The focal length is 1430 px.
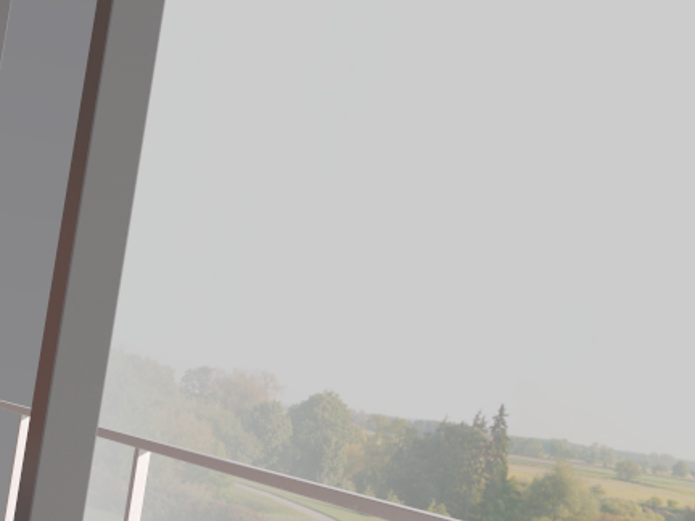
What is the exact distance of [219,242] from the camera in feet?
76.9

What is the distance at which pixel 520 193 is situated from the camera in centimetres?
2227

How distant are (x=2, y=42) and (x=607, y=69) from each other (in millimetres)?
21457

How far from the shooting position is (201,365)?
23.2m

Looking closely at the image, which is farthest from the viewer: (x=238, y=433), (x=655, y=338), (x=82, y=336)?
(x=238, y=433)

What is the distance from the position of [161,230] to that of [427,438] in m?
5.65

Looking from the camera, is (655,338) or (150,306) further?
(150,306)

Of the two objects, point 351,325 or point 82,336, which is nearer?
point 82,336

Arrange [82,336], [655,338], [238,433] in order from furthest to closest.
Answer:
[238,433] → [655,338] → [82,336]

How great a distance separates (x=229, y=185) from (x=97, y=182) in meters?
22.7

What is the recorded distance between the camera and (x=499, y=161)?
2243 cm

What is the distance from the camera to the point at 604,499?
21.3m

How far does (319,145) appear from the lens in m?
23.2

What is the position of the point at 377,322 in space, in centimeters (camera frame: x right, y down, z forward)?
(46, 98, 2255)

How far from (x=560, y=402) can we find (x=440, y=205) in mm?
3619

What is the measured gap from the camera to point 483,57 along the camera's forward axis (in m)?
22.7

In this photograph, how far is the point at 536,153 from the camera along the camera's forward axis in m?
22.3

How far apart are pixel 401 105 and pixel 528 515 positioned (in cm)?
675

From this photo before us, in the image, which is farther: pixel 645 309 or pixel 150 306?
pixel 150 306

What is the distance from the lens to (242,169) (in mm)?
23513

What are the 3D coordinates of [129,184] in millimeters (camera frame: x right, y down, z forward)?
(-149, -52, 974)

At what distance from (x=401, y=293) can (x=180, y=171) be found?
4336mm

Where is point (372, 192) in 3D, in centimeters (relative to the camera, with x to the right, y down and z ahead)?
(39, -109, 2289)
